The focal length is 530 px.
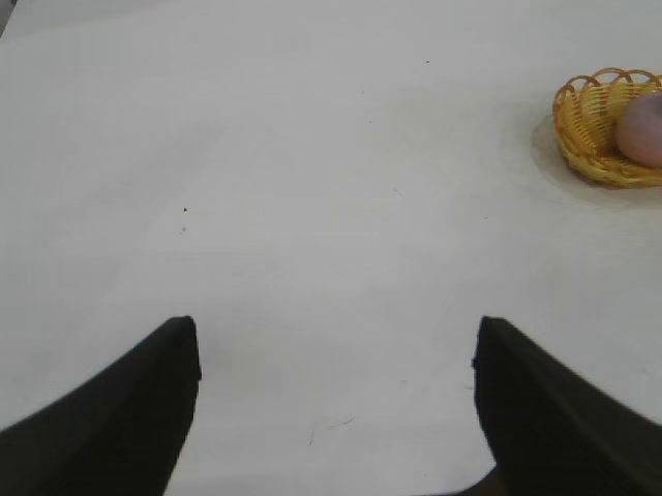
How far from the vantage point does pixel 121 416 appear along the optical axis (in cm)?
8.4

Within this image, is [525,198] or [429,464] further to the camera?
[525,198]

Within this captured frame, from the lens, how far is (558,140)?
51.1 cm

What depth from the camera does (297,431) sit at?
0.352m

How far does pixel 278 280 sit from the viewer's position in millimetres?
416

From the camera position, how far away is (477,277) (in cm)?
41.9

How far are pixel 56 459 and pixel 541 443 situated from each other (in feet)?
0.239

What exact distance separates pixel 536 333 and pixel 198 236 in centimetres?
27.3

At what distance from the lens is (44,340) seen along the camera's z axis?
383 millimetres

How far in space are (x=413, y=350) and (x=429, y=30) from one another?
1.270ft

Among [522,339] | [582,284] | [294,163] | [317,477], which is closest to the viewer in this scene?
[522,339]

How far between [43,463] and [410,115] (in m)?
0.493

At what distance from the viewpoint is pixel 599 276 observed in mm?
420

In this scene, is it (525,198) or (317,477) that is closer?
(317,477)

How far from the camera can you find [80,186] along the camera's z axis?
0.462 meters

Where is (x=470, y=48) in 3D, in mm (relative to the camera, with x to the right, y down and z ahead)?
(145, -204, 588)

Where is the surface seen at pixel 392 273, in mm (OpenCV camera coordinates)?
(43, 31, 420)

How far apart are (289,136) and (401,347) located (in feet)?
0.758

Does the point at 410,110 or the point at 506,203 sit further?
the point at 410,110

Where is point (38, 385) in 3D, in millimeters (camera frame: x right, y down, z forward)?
(-202, 103, 365)

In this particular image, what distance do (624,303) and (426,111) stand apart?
0.818ft

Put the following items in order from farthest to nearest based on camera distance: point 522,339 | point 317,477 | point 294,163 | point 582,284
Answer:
point 294,163 > point 582,284 > point 317,477 > point 522,339

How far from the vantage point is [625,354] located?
0.382 metres
